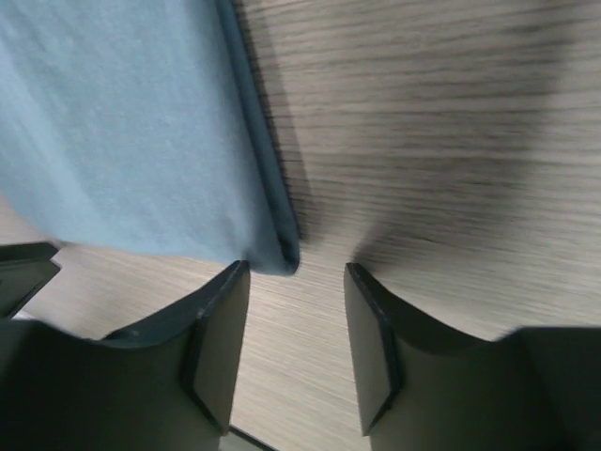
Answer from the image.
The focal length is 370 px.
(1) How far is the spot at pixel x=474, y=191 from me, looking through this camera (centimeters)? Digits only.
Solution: 10.8
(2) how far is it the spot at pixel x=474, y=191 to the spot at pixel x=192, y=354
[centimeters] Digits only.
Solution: 8.8
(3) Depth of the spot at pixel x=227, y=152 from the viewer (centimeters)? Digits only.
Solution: 13.8
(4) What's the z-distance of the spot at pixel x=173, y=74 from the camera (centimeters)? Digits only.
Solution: 12.9
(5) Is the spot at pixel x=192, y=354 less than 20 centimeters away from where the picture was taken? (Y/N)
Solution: Y
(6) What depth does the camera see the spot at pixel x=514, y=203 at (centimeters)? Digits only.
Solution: 10.4
